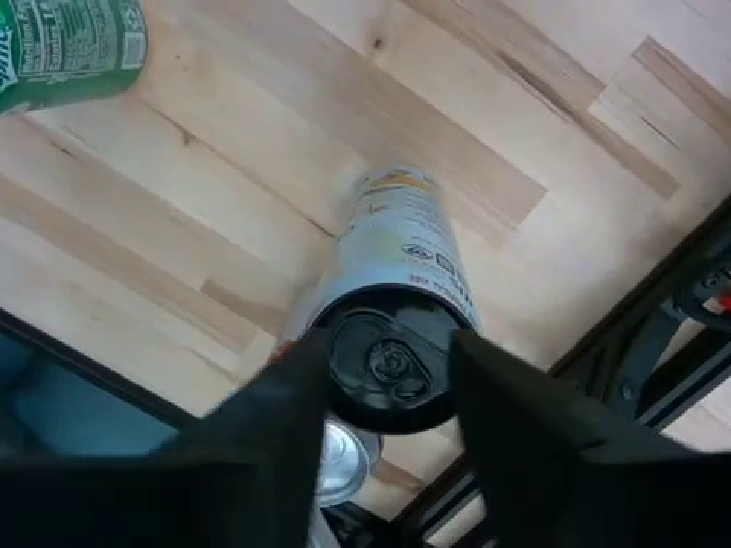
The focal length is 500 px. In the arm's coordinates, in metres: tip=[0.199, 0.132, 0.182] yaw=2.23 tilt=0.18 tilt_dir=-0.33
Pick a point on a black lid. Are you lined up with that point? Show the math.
Black lid: at (392, 324)
Going straight down, the gripper lands at: (411, 262)
Gap right in the picture: about -0.004 m
Gap up in the picture: about -0.016 m
Picture right, in the arm's axes = (cos(yaw), sin(yaw)) = (cos(2.23), sin(2.23)) = (-0.612, 0.790)
Picture up, in the arm's axes = (-sin(yaw), cos(yaw)) = (-0.790, -0.612)
Move = gap right * picture right + gap up * picture up = -0.004 * (-0.612, 0.790) + (-0.016) * (-0.790, -0.612) = (0.015, 0.007) m
Goal = tip + move = (0.199, 0.132) + (0.015, 0.007) = (0.214, 0.139) m
Distance to move = sqrt(0.015^2 + 0.007^2) = 0.017 m
Lined up (within 0.02 m)? 0.017 < 0.02, so yes
